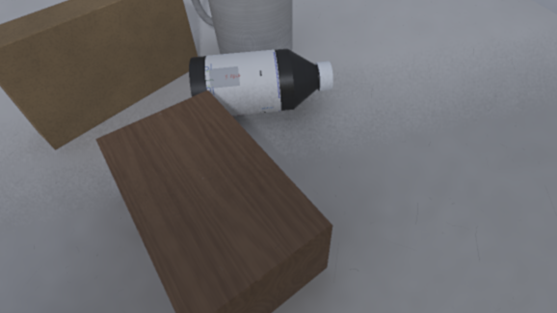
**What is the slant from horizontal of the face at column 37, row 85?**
around 90 degrees

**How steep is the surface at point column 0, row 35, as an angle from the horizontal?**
around 0 degrees

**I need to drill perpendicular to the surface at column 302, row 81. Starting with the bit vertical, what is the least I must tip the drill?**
around 65 degrees

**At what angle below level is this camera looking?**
around 50 degrees

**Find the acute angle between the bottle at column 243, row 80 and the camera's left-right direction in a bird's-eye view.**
around 6 degrees

